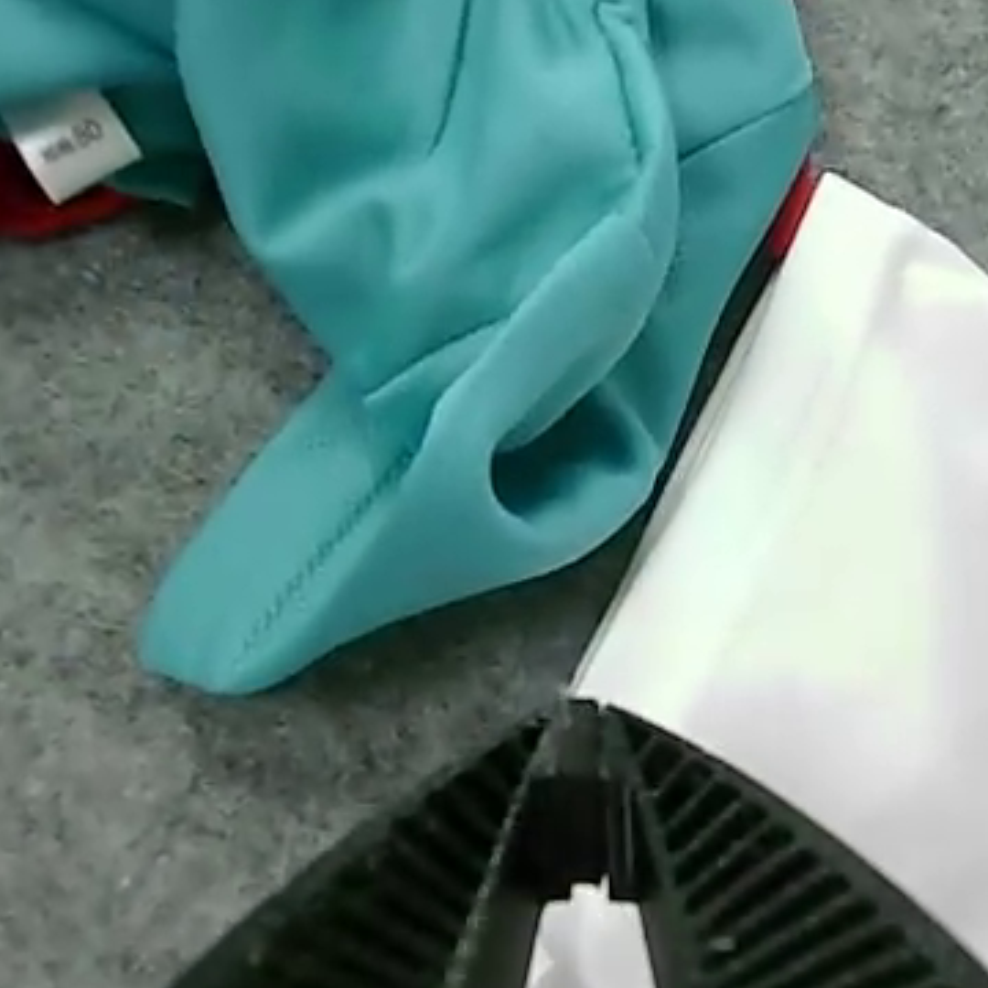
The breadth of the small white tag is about 1.3cm.
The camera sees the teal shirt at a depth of 15.9cm.
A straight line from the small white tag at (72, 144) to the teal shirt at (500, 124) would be 5.8cm long.
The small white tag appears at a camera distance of 16.6cm.
